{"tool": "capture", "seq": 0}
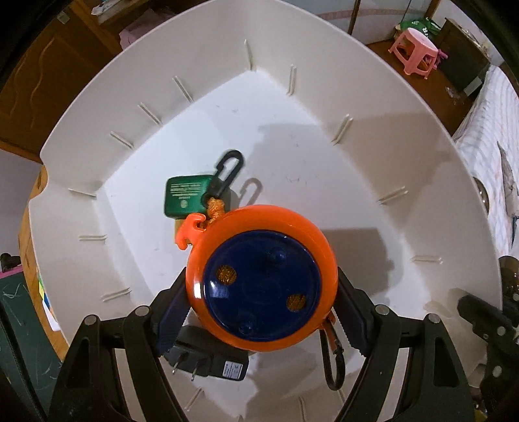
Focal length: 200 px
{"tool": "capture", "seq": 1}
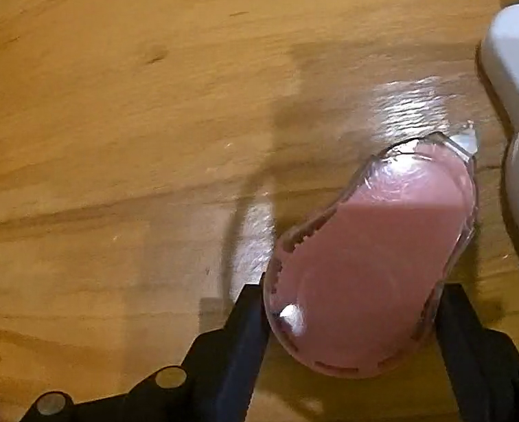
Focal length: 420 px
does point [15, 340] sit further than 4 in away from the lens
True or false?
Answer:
true
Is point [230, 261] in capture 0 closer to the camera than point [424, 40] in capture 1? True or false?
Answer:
true
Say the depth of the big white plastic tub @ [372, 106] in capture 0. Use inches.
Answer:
roughly 3.4 in
